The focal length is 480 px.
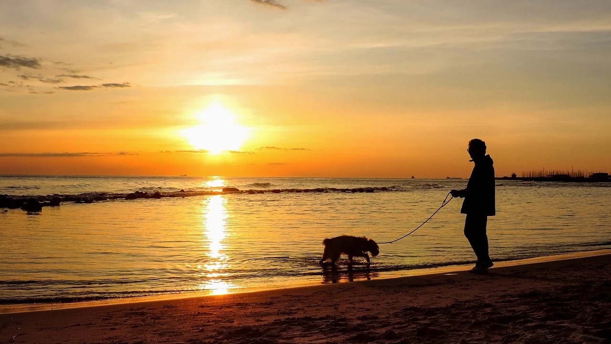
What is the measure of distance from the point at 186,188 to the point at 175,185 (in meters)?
13.5

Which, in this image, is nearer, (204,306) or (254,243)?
(204,306)

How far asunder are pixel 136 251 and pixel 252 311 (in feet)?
20.1

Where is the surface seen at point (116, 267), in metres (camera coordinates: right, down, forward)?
(-3.55, 1.79, 8.94)

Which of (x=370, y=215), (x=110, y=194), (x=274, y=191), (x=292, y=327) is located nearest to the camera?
(x=292, y=327)

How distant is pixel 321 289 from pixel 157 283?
2.76 meters

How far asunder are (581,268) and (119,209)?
2207cm

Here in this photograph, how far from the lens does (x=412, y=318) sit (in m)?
4.83

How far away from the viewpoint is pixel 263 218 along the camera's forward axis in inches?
782

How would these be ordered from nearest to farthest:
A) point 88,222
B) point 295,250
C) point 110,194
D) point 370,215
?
point 295,250, point 88,222, point 370,215, point 110,194

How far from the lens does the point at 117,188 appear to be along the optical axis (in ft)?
179

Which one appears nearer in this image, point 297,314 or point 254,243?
point 297,314

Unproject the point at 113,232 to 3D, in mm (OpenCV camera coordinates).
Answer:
(-5701, 1806, 14156)

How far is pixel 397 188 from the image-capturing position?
76312mm

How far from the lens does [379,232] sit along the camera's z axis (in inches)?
583

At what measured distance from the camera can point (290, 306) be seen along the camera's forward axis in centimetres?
585

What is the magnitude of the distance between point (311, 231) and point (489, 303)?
9.64m

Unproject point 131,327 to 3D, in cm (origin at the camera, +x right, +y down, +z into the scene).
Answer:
(-182, 162, 499)

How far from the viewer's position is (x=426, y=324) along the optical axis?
453cm

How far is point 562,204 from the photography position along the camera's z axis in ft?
95.6

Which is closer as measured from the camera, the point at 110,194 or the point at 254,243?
the point at 254,243

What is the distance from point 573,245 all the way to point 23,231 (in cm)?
1566

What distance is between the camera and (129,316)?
18.0ft
